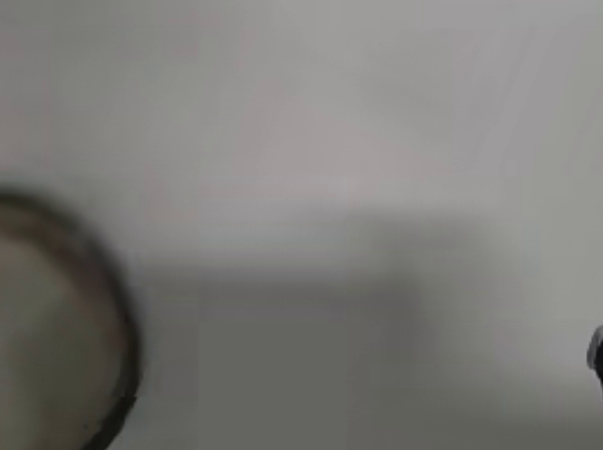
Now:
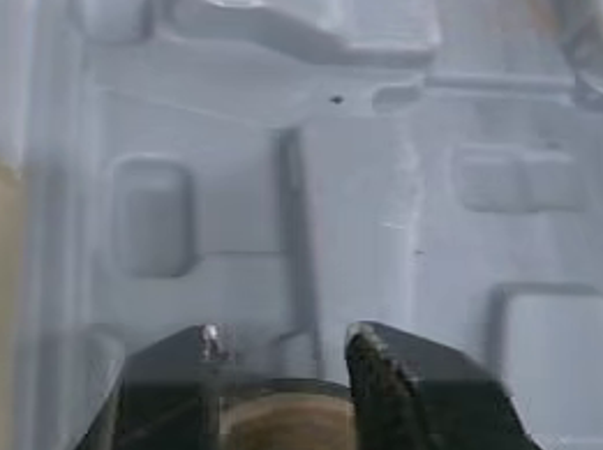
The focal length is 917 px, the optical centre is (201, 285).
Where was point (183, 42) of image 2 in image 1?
out of view
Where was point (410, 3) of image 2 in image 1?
out of view
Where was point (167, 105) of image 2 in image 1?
out of view
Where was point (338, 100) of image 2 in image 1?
out of view
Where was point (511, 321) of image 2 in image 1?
out of view
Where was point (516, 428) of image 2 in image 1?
on the gripper
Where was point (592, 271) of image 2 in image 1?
out of view
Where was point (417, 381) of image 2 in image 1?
on the gripper
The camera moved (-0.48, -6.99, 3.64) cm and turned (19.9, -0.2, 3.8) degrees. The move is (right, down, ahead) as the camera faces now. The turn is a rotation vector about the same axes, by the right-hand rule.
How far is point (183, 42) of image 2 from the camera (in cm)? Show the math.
In image 1: out of view, so can't triangulate
Depth: about 16.4 cm
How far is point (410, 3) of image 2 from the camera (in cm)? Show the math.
In image 1: out of view, so can't triangulate
Depth: about 17.1 cm
